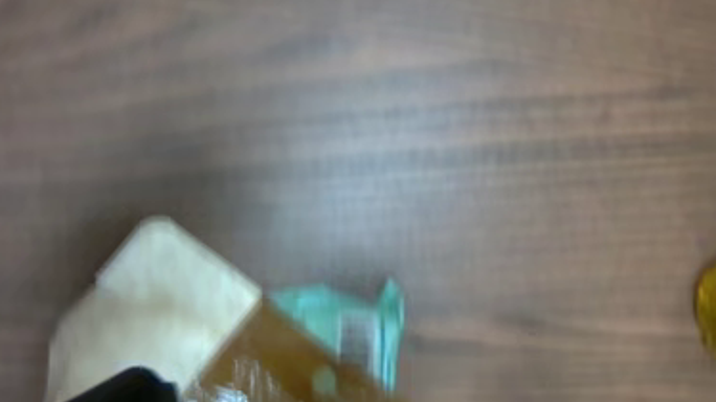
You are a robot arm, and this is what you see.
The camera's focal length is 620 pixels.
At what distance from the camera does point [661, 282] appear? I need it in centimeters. approx. 29.6 centimeters
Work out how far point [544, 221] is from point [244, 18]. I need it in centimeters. approx. 16.1 centimeters
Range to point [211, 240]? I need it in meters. approx. 0.263 meters
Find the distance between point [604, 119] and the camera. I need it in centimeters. approx. 29.3 centimeters
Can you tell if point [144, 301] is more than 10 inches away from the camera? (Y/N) N
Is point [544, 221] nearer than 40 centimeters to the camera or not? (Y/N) Y
